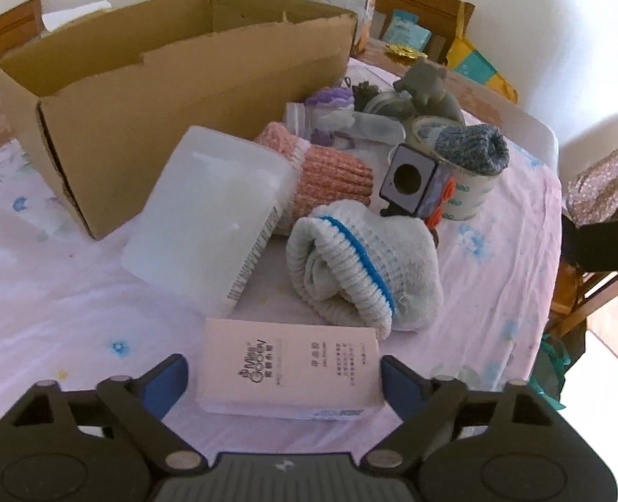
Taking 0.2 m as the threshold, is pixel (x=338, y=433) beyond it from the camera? nope
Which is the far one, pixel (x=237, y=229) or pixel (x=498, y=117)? pixel (x=498, y=117)
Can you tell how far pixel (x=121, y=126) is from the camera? 0.161 m
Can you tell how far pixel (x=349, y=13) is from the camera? 0.275 m
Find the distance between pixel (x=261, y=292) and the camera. 0.188 m
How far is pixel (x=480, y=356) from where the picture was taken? 0.180 m
